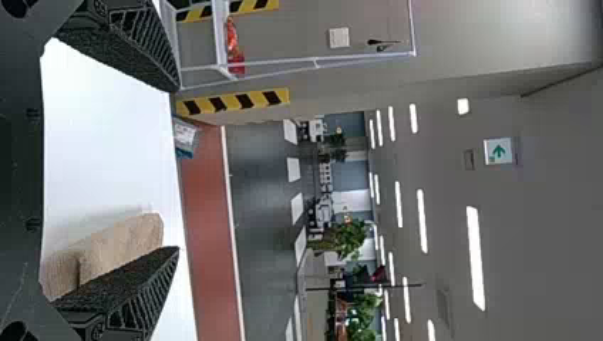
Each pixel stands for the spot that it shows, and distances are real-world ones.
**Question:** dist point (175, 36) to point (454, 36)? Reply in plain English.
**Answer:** Between point (175, 36) and point (454, 36), the distance is 1.81 m.

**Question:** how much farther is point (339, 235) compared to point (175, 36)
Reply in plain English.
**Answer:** The range offset of point (339, 235) beyond point (175, 36) is 6.64 m.

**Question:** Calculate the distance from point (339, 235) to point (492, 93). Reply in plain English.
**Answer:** Measured point to point, point (339, 235) and point (492, 93) are 6.76 m apart.

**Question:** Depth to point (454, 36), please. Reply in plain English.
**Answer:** The estimated depth of point (454, 36) from the camera is 1.89 m.

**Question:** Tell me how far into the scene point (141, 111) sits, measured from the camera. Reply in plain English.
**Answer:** The image puts point (141, 111) at a depth of 0.45 m.

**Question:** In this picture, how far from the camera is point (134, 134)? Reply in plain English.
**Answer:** The image puts point (134, 134) at a depth of 0.43 m.

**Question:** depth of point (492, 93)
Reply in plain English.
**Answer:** The image puts point (492, 93) at a depth of 2.44 m.

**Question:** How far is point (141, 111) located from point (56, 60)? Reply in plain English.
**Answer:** Measured point to point, point (141, 111) and point (56, 60) are 0.14 m apart.

